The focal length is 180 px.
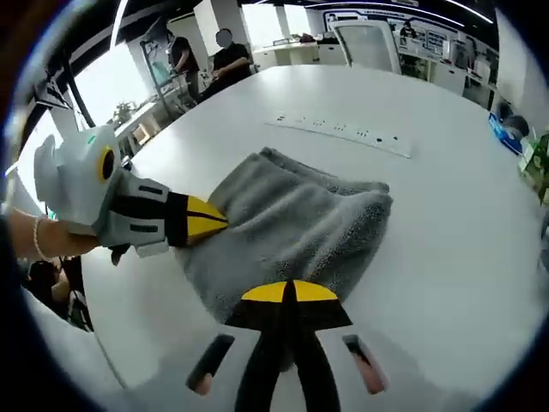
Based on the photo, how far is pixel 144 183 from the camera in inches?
5.58

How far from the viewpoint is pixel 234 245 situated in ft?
0.504

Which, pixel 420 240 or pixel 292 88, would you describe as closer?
pixel 420 240

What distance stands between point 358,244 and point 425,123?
1.114 feet

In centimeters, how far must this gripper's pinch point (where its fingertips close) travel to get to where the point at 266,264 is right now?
2.6

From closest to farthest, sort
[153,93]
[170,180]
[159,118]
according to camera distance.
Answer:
[170,180], [159,118], [153,93]

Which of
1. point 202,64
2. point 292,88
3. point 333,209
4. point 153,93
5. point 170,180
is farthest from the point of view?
point 202,64

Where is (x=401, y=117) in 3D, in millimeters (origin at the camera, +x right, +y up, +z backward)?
(241, 172, -288)

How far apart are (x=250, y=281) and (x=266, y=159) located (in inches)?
5.33

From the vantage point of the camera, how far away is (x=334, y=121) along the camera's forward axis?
30.6 cm

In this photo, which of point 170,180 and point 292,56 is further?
point 292,56

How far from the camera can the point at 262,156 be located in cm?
20.9

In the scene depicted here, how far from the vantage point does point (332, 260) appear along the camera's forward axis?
118 mm

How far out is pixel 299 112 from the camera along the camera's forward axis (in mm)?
354

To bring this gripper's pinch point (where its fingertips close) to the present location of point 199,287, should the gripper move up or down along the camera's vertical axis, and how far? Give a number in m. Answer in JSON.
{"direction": "down", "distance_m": 0.024}

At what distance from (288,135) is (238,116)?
0.188 meters

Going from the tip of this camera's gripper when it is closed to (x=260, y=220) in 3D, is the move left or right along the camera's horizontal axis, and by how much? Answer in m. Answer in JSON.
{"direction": "left", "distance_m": 0.032}

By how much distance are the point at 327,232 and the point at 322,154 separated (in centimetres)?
15.5

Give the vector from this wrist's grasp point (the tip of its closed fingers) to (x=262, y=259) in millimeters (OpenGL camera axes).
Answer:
(-28, 9, -9)

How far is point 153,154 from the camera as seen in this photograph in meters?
0.414

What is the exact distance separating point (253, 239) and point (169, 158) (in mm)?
348

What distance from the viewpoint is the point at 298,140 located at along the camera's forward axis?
285 millimetres

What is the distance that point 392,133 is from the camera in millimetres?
257

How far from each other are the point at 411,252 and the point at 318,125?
25.5 centimetres

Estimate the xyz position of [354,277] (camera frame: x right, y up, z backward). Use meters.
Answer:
(0.058, -0.064, -0.132)

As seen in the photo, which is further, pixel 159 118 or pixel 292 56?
pixel 292 56

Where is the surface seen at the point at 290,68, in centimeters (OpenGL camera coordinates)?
(3.1, 64.3, -71.1)
